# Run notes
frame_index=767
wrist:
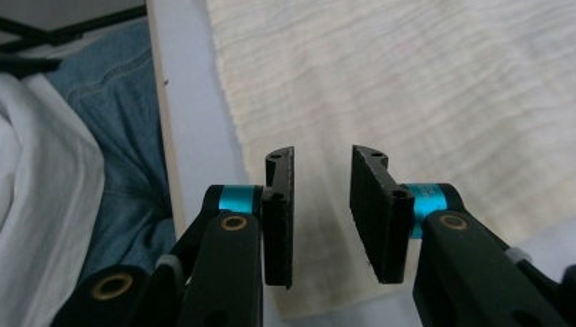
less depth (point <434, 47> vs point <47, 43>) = Point <434, 47>
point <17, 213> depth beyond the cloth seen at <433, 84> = 5.1 cm
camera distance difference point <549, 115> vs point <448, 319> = 6.8 cm
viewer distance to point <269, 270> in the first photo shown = 7.6 cm
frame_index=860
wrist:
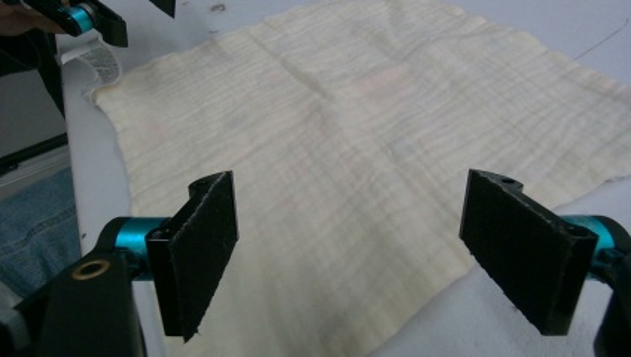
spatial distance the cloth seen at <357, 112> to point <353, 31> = 10.9 cm
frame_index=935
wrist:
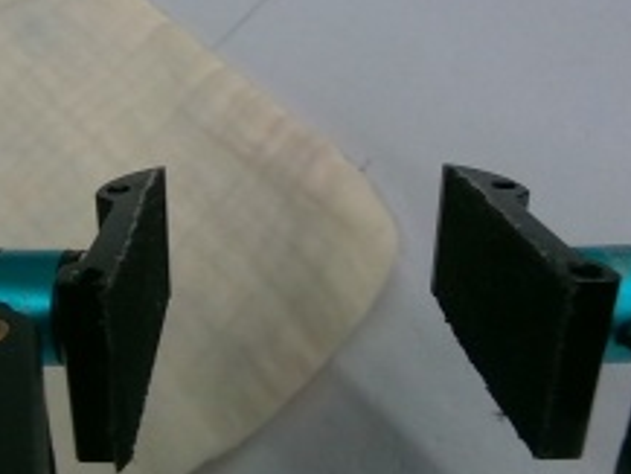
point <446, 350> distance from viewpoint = 13.1 cm
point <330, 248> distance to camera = 14.1 cm
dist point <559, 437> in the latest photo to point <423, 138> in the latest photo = 8.6 cm
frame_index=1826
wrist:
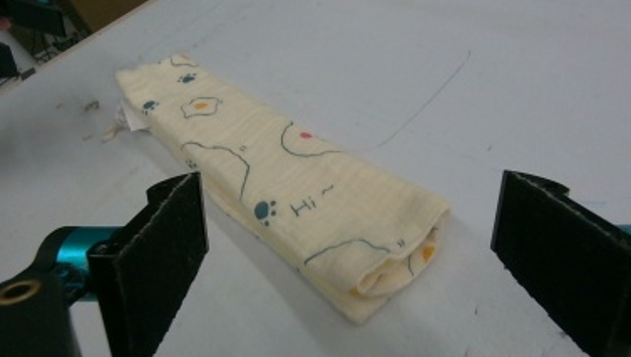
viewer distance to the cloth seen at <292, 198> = 19.8 cm
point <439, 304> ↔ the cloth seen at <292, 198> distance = 8.9 cm
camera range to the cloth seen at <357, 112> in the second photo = 21.7 cm
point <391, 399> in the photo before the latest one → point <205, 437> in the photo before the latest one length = 3.7 cm
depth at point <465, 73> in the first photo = 14.5 cm
